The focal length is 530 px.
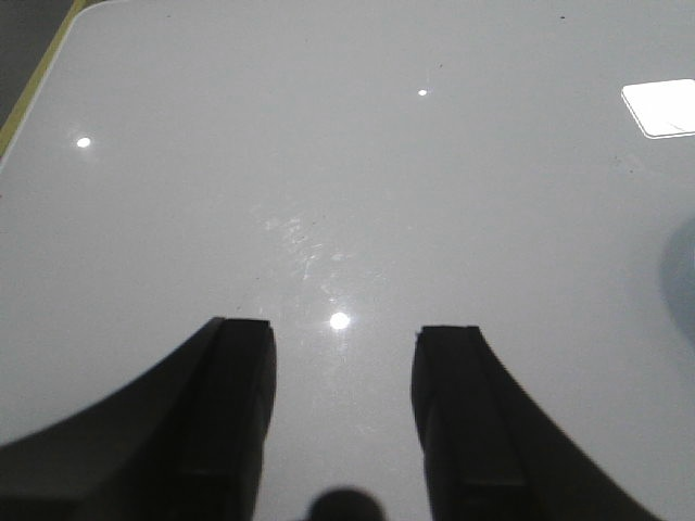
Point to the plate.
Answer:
(681, 265)

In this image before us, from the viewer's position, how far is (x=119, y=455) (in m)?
0.068

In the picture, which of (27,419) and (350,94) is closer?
(27,419)

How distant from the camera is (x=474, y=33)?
2.024 ft

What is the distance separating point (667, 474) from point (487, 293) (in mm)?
153

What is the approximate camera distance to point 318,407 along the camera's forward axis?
0.355m

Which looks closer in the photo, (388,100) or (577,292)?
(577,292)

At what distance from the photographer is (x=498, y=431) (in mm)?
83

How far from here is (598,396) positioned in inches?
13.50

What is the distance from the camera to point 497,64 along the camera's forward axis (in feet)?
1.884

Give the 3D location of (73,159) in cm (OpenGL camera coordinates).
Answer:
(-27.7, 7.8, -54.1)

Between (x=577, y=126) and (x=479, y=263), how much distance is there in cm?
18.8

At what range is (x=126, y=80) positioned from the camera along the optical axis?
0.620m

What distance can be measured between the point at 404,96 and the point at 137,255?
30.5 centimetres

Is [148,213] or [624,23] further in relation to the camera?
[624,23]

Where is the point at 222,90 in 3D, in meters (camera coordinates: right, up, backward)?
(-0.140, 0.161, -0.591)

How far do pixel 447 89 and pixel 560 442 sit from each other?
20.28 inches

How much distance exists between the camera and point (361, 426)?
345 mm
